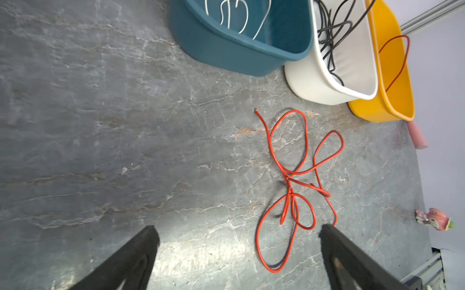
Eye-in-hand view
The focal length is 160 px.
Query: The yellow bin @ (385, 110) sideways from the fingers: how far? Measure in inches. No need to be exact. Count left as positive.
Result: -11
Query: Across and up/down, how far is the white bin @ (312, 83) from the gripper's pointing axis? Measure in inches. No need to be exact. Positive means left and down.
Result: (-4, -2)
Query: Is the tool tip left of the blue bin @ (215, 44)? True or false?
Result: False.
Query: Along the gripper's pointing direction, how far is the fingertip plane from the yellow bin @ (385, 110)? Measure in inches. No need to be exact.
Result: 9
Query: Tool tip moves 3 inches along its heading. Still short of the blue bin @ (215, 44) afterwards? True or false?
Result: True.
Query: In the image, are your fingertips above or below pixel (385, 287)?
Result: Above.
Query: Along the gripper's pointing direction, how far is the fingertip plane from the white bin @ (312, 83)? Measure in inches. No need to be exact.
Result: 7
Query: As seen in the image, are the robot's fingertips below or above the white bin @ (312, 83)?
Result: Below.
